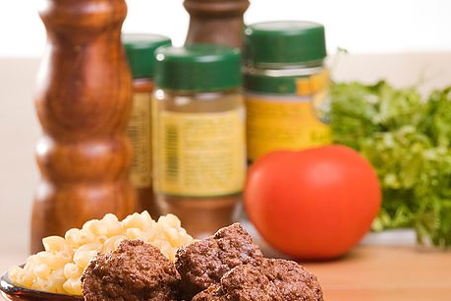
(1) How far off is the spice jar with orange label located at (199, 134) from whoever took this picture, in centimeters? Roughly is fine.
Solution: Around 129cm.
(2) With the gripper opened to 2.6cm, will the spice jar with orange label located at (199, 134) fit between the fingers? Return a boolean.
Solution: false
